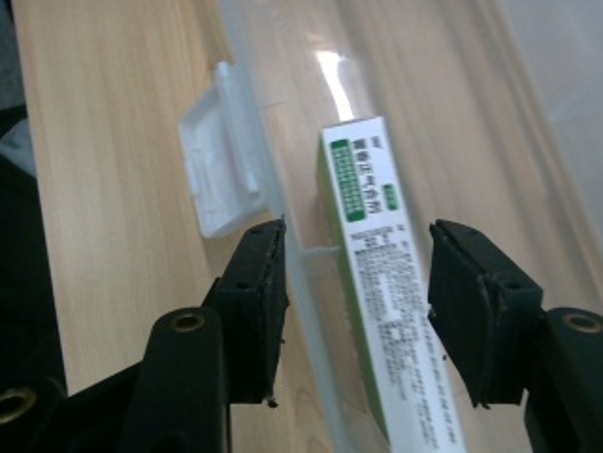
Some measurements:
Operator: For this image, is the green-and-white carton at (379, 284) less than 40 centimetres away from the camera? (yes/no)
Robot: Yes.
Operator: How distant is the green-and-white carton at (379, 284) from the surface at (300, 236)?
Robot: 10.6 centimetres.
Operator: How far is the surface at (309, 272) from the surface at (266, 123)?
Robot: 10.5 centimetres.
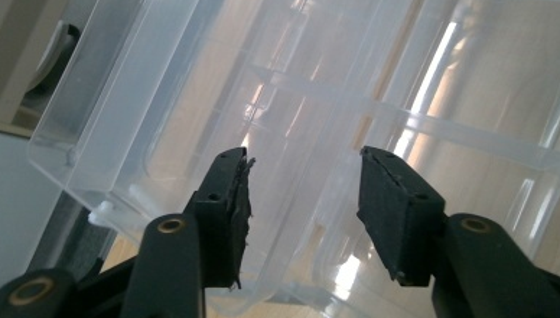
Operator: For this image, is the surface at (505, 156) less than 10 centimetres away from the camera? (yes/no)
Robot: No.
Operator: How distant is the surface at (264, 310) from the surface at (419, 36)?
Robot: 29.5 centimetres.
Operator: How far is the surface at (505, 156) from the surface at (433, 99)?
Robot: 7.2 centimetres.
